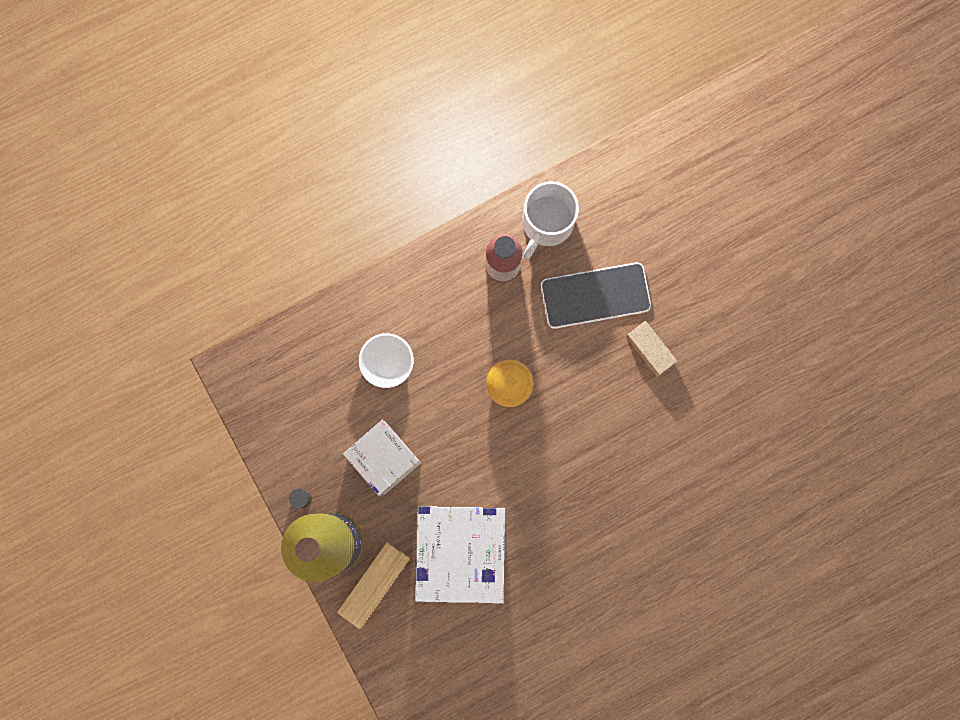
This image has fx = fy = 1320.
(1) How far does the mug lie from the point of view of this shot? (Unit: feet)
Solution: Around 6.6 ft.
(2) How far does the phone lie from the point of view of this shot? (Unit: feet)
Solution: Around 6.5 ft.
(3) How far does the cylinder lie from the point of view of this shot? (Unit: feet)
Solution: Around 6.3 ft.
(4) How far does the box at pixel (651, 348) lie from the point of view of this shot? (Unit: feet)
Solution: Around 6.4 ft.
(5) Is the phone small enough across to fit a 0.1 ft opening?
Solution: No.
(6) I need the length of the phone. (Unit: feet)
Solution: Around 0.5 ft.
